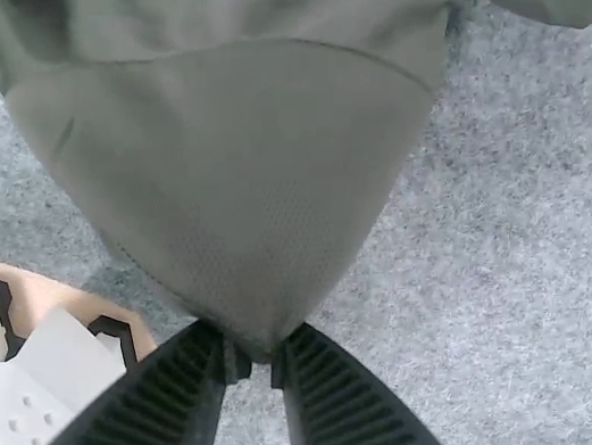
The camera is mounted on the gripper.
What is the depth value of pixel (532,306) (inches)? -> I'd estimate 9.9 inches.
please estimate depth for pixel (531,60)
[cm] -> It's about 21.3 centimetres away.
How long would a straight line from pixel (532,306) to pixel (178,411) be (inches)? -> Roughly 8.2 inches in a straight line.
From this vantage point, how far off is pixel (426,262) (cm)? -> Roughly 23.6 centimetres.
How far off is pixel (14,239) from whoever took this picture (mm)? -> Its depth is about 210 millimetres.
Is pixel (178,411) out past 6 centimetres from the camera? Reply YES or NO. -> YES.
